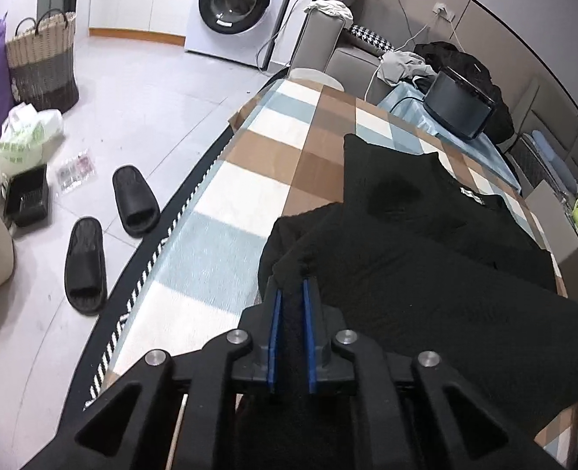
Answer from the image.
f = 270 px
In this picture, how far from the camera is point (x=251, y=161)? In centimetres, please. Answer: 28.1 cm.
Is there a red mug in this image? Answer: No.
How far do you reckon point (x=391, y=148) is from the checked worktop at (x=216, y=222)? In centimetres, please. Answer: 31.8 cm.
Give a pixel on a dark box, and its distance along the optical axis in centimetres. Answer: (x=460, y=105), 80.9 cm
